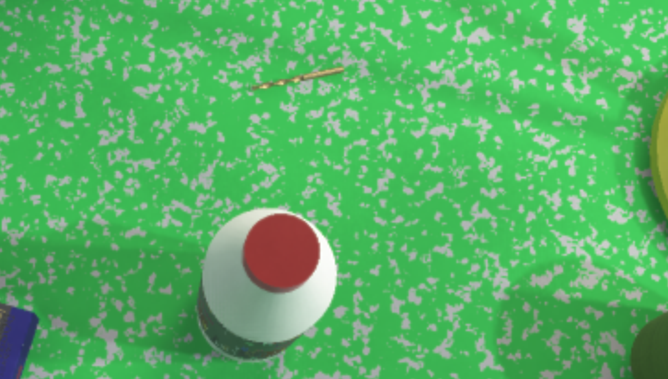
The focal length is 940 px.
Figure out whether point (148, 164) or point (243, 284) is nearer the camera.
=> Looks like point (243, 284).
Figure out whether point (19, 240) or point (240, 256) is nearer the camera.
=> Looks like point (240, 256).
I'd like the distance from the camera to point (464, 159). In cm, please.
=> Roughly 55.8 cm from the viewpoint.
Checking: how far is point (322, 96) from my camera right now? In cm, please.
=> Around 55.4 cm.
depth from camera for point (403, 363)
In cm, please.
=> 51.9 cm.
